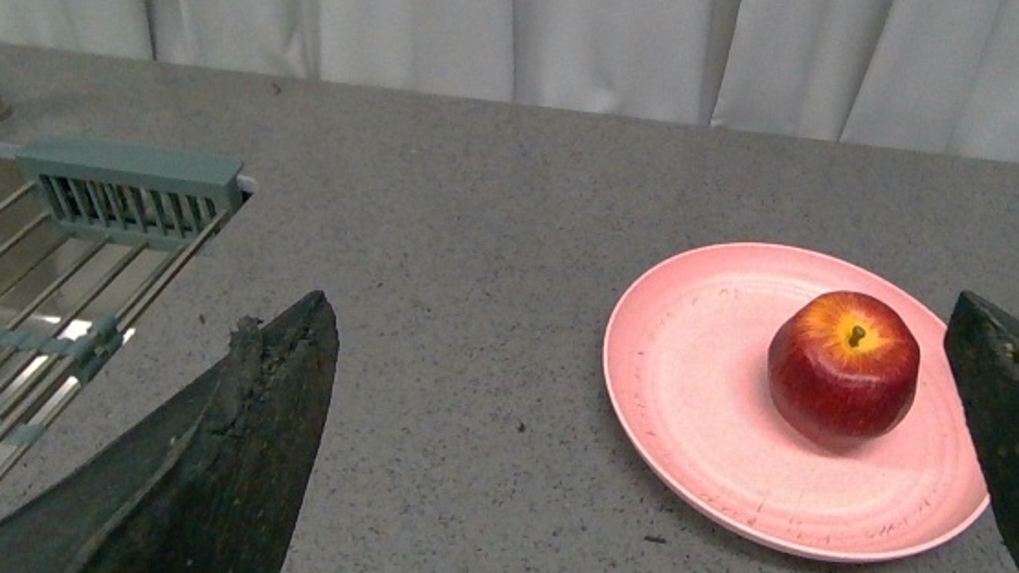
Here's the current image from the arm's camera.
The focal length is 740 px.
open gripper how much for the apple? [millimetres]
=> Roughly 84 millimetres.
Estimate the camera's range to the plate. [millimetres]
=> The plate sits about 439 millimetres away.
